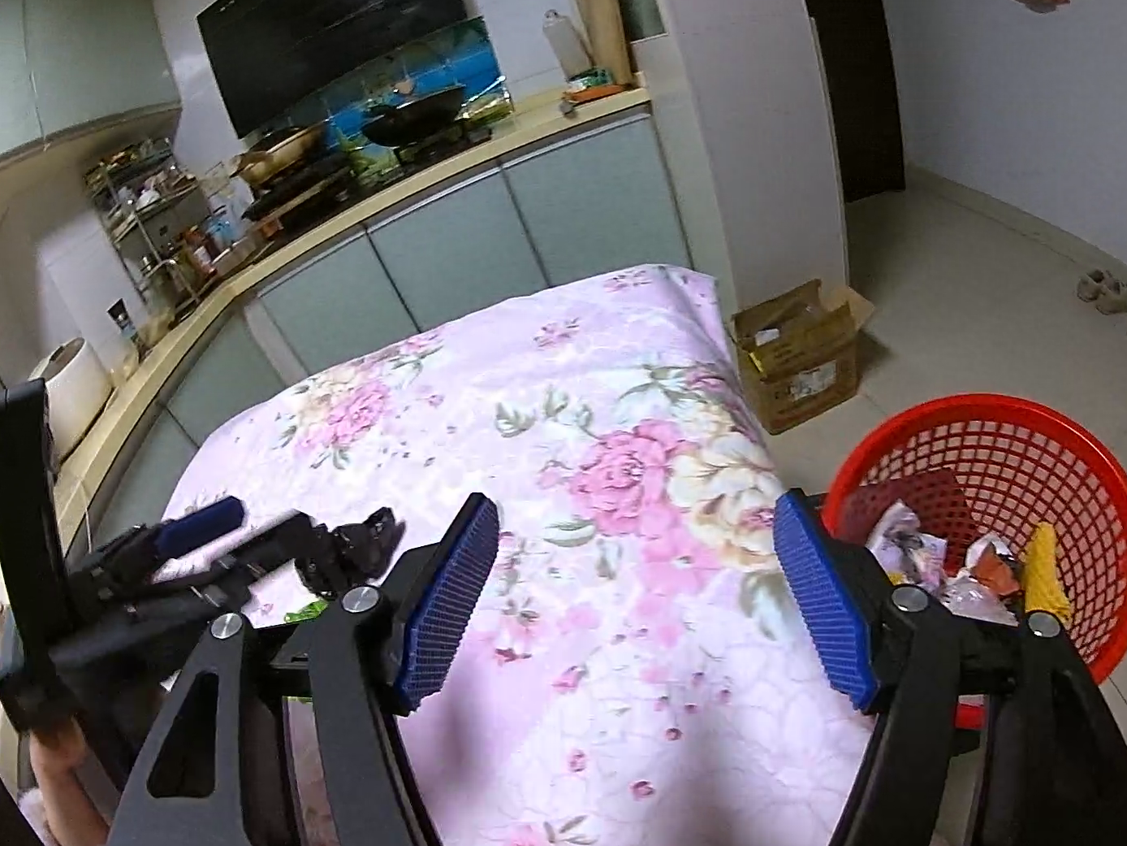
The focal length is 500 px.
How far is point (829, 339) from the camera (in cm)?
106.9
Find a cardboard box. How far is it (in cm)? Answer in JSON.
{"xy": [796, 344], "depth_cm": 105.3}
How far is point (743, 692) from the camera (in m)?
0.172
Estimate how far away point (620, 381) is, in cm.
35.8
